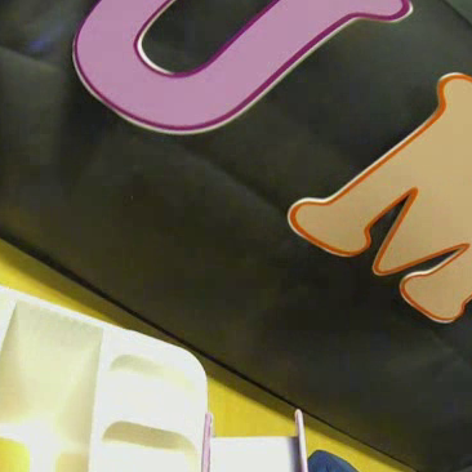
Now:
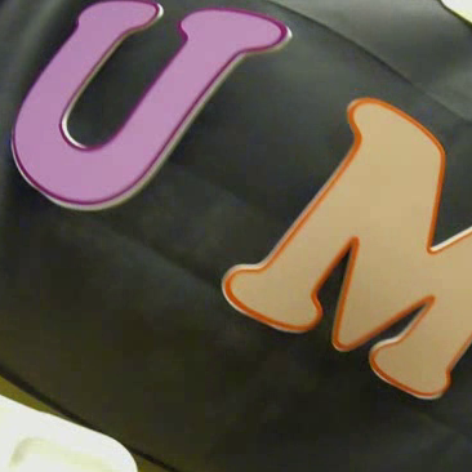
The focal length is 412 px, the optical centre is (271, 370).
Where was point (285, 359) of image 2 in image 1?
[327, 273]
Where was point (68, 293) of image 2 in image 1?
[136, 202]
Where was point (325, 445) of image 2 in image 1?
[346, 350]
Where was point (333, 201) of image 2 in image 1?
[404, 156]
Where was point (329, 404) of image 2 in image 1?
[357, 317]
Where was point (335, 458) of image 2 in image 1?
[351, 361]
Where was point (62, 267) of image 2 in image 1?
[132, 178]
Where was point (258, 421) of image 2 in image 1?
[294, 324]
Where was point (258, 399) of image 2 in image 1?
[298, 306]
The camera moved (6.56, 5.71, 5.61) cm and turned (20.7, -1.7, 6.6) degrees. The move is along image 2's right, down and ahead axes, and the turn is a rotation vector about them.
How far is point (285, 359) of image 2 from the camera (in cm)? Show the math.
Same point in image 1: (327, 273)
Lens distortion: too large to triangulate
Depth by eye ≈ 44.9 cm
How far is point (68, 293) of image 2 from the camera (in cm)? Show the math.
Same point in image 1: (136, 202)
Lens distortion: too large to triangulate
Depth by eye ≈ 39.3 cm
